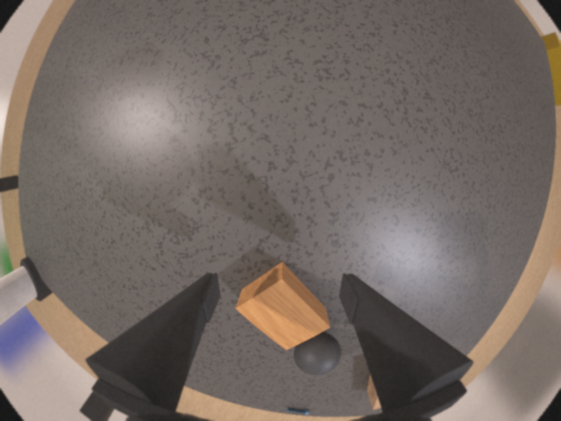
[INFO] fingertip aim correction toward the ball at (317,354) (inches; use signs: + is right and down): [1.1, 2.7]
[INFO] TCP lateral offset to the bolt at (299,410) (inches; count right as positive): 1.1
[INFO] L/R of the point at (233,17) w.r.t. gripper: left
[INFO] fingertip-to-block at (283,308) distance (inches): 1.2
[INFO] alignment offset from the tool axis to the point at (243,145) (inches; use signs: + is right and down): [-0.9, -3.0]
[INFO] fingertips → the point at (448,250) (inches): 6.1
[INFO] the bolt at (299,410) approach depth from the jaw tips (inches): 1.1
